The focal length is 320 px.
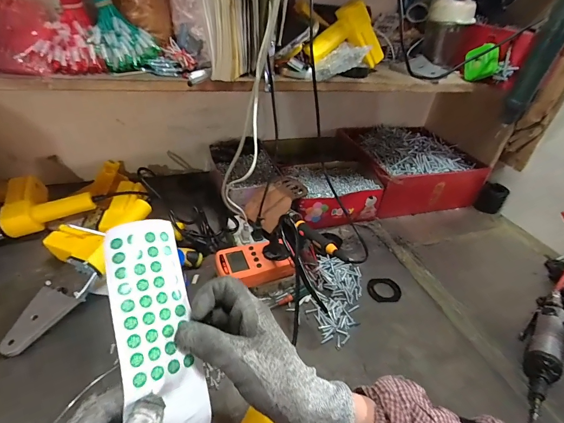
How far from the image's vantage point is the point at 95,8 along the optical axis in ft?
1.366

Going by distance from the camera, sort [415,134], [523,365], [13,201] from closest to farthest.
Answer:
[523,365]
[13,201]
[415,134]

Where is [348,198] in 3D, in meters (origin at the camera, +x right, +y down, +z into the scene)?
(0.141, -0.027, 0.671)

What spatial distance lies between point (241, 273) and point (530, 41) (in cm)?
64.9

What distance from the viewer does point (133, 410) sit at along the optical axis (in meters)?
0.214

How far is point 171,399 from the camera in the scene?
0.787ft

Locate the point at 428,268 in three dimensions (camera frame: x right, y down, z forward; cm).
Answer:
(28.5, 11.1, 61.6)

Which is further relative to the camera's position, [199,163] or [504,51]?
[199,163]

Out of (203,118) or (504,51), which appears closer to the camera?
(504,51)

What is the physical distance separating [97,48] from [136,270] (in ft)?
1.075

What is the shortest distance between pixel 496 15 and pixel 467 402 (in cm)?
76.9

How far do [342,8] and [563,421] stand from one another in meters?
0.690

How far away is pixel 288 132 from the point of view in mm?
853

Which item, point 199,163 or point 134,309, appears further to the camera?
point 199,163

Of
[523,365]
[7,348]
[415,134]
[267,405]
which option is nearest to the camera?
[267,405]

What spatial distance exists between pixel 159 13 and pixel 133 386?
1.649 feet

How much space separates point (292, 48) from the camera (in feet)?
1.623

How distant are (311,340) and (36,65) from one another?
517 millimetres

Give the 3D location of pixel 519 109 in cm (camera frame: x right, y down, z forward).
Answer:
(45.2, -19.4, 60.2)

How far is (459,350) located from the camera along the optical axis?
18.96 inches

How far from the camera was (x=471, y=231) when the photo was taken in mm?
714

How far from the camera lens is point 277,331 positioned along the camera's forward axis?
26.1 cm

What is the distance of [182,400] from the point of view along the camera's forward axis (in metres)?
0.243
